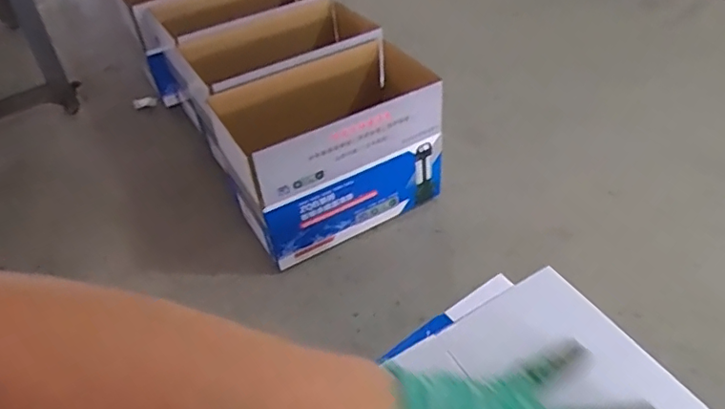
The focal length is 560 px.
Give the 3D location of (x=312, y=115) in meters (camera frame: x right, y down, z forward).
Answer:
(-0.107, -0.191, 1.188)

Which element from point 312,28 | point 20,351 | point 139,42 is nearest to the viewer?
point 20,351

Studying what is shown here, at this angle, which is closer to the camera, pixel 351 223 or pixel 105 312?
pixel 105 312

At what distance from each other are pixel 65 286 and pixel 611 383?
13.27 inches

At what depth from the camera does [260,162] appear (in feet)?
2.978

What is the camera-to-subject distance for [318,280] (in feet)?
3.487

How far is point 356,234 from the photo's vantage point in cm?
112.9

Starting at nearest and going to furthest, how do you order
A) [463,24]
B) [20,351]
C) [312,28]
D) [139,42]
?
[20,351]
[312,28]
[139,42]
[463,24]

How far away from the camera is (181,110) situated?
145.2 cm

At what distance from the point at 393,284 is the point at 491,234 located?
219 mm

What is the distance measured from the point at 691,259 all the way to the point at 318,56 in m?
0.819

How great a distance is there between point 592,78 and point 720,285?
637mm

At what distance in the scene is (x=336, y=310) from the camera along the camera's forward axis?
1024 millimetres

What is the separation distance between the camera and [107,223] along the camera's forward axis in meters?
1.338

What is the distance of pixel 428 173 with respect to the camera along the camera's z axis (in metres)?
1.146

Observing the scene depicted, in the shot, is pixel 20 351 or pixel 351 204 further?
pixel 351 204

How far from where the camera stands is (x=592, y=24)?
1.605 meters

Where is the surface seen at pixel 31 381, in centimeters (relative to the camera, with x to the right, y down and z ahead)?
(-16.1, 8.6, 27.1)

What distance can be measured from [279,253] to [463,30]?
3.143ft

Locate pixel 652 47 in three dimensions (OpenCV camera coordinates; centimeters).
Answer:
(80.1, -43.4, 153.7)

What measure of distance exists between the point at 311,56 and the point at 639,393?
0.893 metres

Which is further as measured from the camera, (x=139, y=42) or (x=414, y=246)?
(x=139, y=42)

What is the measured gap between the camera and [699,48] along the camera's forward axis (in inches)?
60.03
